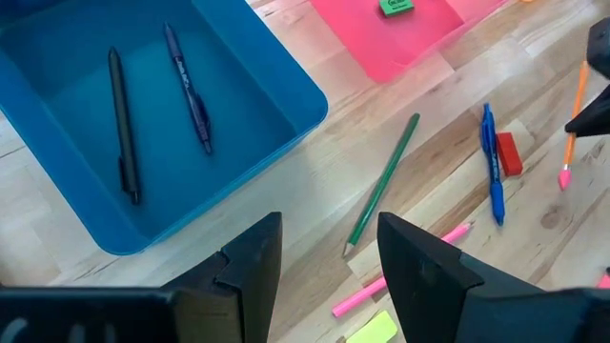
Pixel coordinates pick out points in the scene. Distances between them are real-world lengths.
(1) What is the direct line distance between the spot at pixel 581,153 and the spot at pixel 116,217?
Solution: 51.5 cm.
(2) Say how far the spot at pixel 537,271 is from the spot at pixel 140,128.
Solution: 41.9 cm.
(3) Is it the spot at pixel 45,135 or the spot at pixel 537,271 that's farther from the camera?
Solution: The spot at pixel 537,271.
(4) So how far away from us is the spot at pixel 581,153 in this picture?
Solution: 38.0 cm.
(5) Give me the direct distance from the spot at pixel 45,135 to the spot at pixel 109,85.
Solution: 7.5 cm.
